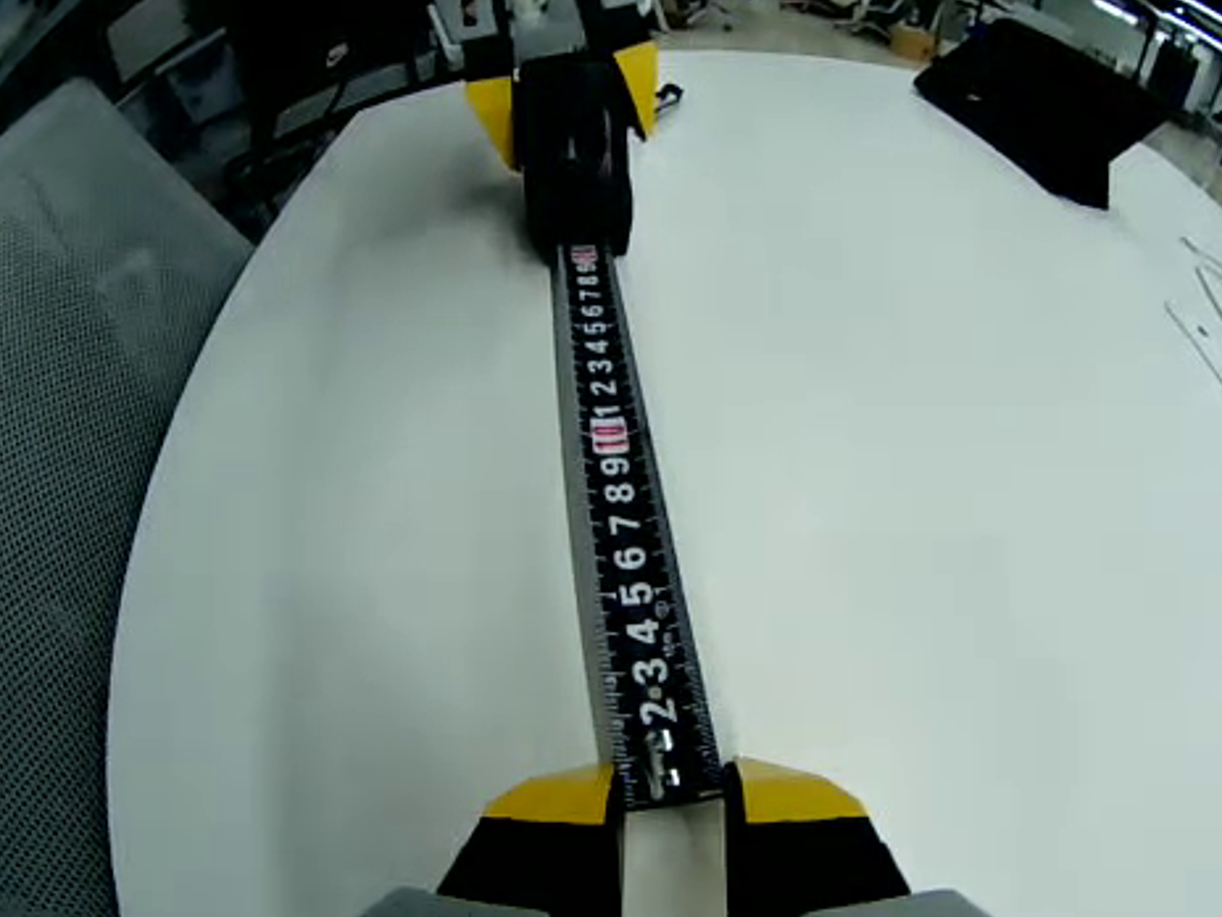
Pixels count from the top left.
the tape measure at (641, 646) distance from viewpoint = 13 cm.
